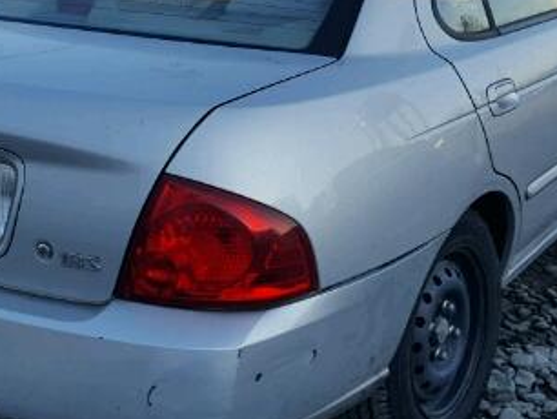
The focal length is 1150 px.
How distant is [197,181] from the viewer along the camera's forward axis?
218 centimetres

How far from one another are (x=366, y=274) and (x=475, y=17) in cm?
101

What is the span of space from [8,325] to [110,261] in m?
0.25

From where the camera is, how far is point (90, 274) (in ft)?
7.40

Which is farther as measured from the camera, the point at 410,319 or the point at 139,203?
the point at 410,319

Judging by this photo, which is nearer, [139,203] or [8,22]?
[139,203]

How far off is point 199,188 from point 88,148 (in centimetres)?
24

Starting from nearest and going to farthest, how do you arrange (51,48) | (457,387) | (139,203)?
(139,203), (51,48), (457,387)

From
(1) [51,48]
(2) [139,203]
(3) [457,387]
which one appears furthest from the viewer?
(3) [457,387]

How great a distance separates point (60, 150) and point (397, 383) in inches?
40.6

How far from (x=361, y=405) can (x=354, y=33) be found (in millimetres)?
878

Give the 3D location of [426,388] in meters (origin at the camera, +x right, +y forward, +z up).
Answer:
(0.38, 3.00, -0.46)

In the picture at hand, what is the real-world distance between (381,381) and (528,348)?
1260 millimetres

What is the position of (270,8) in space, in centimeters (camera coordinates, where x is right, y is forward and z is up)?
(-2, 284, 50)

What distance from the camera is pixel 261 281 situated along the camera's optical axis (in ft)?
7.34

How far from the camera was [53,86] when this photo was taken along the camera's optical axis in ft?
7.71

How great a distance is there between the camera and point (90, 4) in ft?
9.71

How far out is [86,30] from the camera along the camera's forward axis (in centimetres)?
283

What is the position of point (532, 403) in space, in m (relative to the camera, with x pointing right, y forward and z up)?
(0.74, 3.41, -0.56)

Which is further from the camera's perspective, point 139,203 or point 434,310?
point 434,310

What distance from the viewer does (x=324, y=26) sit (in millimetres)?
2712

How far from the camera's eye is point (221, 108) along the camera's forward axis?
2.26 m

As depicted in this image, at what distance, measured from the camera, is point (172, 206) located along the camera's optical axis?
86.2 inches
